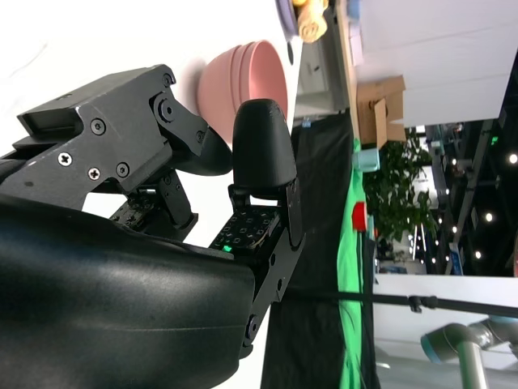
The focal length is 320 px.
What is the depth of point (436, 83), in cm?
222.7
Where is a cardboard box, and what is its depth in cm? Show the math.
Location: (380, 97)
Edge pixels: (380, 81), (382, 147)
Apparent size = √((382 − 380)² + (147 − 81)²) = 66 px
Real size ≈ 45.0 cm
Depth = focal length × real size ÷ apparent size = 320 × 45.0 ÷ 66 = 218.2 cm
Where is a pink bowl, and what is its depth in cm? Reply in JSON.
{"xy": [216, 109], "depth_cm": 35.6}
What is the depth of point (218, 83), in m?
0.347
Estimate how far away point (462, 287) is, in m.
1.581
